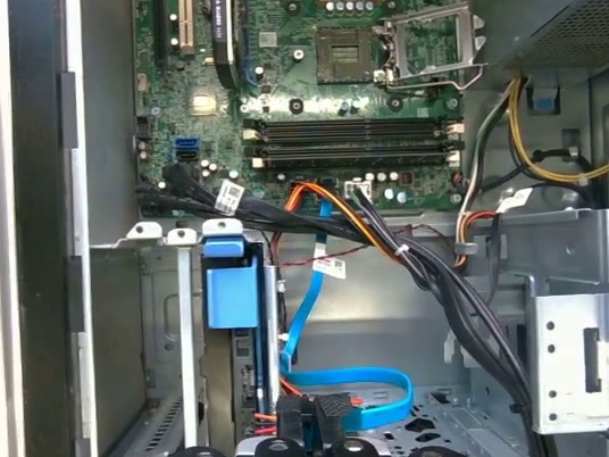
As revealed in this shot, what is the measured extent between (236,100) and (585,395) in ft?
0.92

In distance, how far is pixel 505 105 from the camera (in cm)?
34.3

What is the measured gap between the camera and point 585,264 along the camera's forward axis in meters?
0.22

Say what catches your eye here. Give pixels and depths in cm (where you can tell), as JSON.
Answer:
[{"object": "looped blue data cable", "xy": [363, 379]}, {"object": "disk", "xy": [231, 295], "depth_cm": 19.5}]

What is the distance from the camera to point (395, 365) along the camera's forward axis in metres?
0.36

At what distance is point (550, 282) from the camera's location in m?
0.24

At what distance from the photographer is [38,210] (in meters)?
0.17

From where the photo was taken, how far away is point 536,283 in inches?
10.12

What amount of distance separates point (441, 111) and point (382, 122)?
48mm

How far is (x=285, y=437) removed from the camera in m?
0.13

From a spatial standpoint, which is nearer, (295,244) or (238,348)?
(238,348)

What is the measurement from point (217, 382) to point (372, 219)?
0.15m

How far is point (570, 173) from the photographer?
0.36m

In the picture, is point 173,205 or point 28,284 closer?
point 28,284

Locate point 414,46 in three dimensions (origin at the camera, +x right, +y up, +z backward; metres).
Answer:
(0.083, 0.138, -0.350)

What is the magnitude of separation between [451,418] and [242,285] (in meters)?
0.21

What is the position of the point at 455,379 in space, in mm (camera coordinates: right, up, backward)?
(120, -120, -361)

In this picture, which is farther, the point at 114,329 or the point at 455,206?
the point at 455,206
